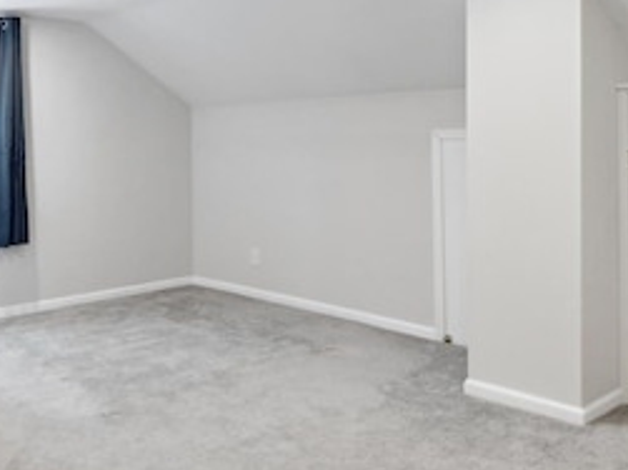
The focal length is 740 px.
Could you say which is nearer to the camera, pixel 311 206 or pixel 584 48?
pixel 584 48

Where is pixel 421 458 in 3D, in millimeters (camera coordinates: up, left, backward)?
(-874, -414, -3182)

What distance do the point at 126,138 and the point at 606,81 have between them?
379 centimetres

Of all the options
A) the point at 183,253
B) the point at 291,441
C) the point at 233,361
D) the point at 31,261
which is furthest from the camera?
the point at 183,253

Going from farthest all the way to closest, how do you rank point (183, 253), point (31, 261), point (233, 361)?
point (183, 253) > point (31, 261) > point (233, 361)

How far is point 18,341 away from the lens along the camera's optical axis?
478 centimetres

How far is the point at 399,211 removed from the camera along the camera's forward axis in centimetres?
511

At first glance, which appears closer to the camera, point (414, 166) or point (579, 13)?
point (579, 13)

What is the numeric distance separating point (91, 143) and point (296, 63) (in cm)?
186

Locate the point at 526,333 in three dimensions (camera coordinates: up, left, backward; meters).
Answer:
(-0.44, -0.98, -3.70)

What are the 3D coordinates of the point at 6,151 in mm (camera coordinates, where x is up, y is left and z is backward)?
(612, 2240, -5147)

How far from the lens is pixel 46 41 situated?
5366mm

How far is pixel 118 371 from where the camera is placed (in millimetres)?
4184

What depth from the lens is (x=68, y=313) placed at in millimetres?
5523

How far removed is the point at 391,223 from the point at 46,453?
2.80m

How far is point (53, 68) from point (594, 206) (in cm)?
396

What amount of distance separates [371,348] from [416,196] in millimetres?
1042

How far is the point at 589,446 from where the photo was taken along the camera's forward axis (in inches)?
132

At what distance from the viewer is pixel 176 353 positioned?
14.9ft

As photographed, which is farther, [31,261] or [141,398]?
[31,261]

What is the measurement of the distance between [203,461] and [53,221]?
3099 millimetres

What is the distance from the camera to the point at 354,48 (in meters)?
4.63

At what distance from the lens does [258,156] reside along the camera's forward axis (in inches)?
234
